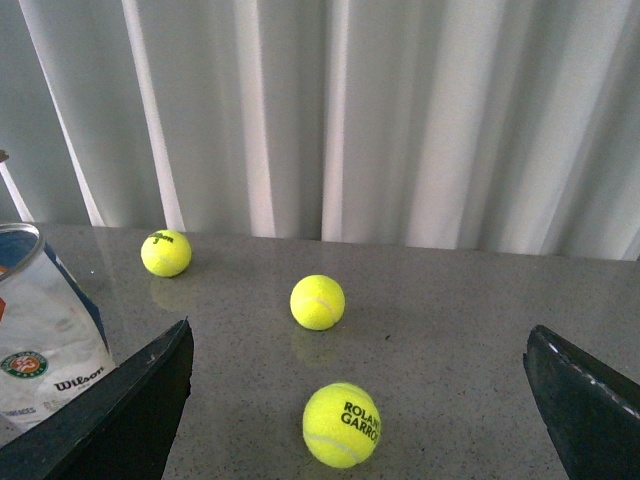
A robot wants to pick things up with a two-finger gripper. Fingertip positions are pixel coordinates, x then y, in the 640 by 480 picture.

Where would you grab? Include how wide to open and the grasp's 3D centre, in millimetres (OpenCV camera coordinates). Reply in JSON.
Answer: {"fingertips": [[136, 262], [196, 247]], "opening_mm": 86, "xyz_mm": [-223, 14, 581]}

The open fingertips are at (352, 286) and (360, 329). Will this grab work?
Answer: No

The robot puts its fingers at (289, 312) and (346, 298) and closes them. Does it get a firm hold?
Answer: Yes

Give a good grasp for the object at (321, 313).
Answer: [[285, 297], [351, 310]]

